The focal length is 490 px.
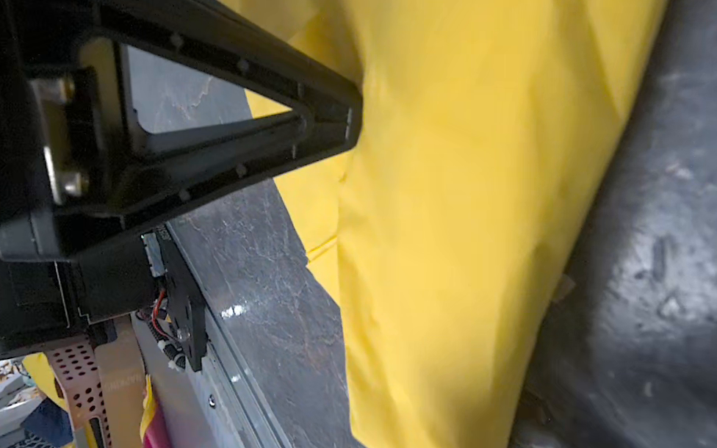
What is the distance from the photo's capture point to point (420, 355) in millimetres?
104

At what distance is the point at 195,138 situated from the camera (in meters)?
0.136

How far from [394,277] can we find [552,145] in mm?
47

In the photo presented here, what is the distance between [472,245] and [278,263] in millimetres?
134

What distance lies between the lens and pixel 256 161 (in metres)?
0.130

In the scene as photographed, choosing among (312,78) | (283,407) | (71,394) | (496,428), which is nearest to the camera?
(496,428)

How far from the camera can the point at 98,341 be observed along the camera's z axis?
71.5cm

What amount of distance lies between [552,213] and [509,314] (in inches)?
0.73

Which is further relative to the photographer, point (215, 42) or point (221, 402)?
point (221, 402)

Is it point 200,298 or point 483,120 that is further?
point 200,298

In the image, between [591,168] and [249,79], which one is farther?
[249,79]

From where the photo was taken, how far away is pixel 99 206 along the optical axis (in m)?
0.115

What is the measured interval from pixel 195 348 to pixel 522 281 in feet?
1.061

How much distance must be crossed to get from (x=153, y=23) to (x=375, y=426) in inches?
3.99

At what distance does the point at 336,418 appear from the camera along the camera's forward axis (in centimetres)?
19.0

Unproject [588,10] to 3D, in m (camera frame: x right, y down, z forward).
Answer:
(0.032, -0.027, 0.067)

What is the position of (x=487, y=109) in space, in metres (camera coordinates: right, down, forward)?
(0.021, -0.017, 0.079)

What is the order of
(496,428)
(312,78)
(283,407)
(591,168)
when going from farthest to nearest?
(283,407), (312,78), (496,428), (591,168)

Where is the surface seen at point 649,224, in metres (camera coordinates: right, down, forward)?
(0.045, 0.000, 0.075)

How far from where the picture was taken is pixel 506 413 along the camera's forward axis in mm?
95

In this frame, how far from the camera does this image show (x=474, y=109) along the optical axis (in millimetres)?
81

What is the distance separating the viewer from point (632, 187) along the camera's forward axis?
7.6cm

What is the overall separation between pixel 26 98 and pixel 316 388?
0.466 feet
